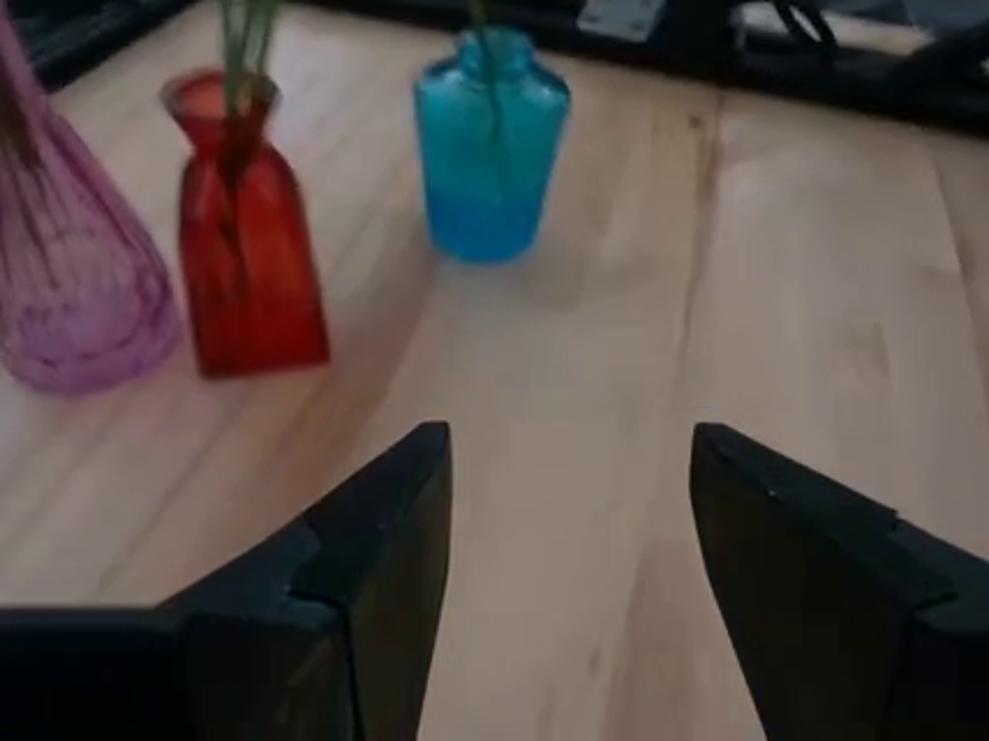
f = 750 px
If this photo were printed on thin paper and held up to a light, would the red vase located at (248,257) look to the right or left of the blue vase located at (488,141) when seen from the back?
Right
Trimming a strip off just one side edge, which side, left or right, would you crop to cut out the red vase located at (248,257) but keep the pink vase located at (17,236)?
Right
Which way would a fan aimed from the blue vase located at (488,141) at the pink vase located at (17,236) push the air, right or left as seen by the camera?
Left
